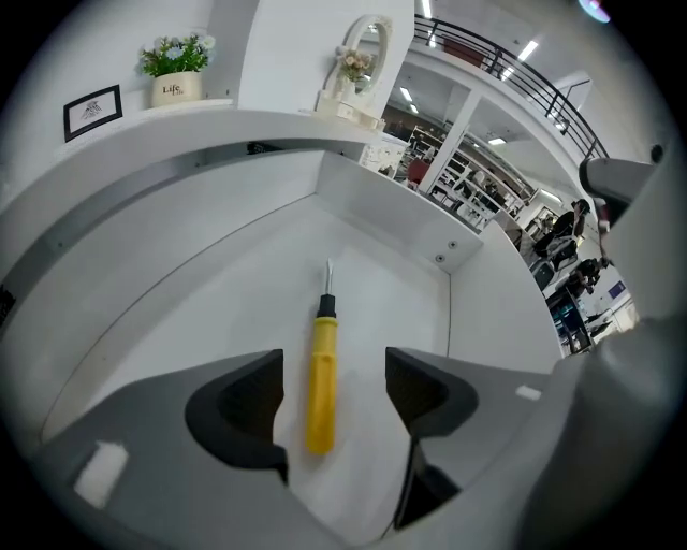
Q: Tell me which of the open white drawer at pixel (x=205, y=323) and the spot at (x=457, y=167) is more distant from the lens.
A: The spot at (x=457, y=167) is farther.
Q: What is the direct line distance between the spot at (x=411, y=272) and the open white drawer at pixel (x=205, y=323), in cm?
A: 24.9 centimeters or so.
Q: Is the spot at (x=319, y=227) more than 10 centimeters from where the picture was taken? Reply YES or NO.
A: YES
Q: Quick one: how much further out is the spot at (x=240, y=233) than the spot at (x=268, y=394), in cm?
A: Just about 11.2 centimeters.
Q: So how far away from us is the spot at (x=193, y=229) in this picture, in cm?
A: Its depth is about 12.7 centimeters.
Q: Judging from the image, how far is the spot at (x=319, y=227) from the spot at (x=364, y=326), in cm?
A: They're about 14.7 centimeters apart.
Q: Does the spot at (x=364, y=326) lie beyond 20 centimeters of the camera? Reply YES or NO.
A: NO
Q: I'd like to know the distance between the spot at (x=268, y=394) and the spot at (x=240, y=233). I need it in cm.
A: The distance is about 17.8 centimeters.
